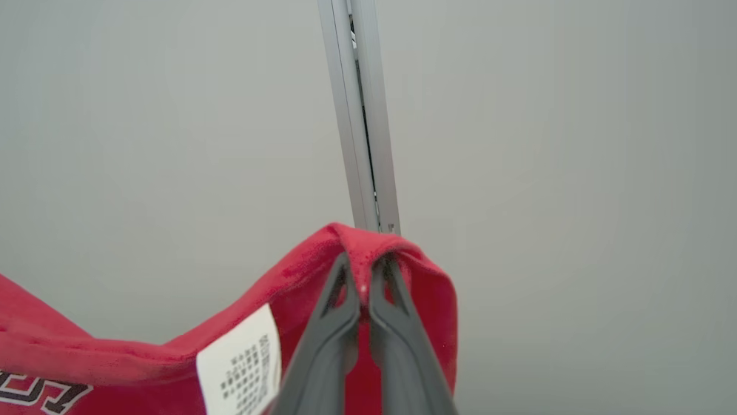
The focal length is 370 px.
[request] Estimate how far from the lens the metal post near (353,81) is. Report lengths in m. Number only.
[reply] 0.521
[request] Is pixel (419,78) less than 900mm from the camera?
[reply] Yes
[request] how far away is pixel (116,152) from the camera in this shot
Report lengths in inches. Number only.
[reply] 24.1
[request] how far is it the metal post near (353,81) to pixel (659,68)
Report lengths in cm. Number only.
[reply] 38.3
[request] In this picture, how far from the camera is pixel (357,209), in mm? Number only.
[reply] 569
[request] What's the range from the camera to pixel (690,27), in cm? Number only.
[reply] 41.1
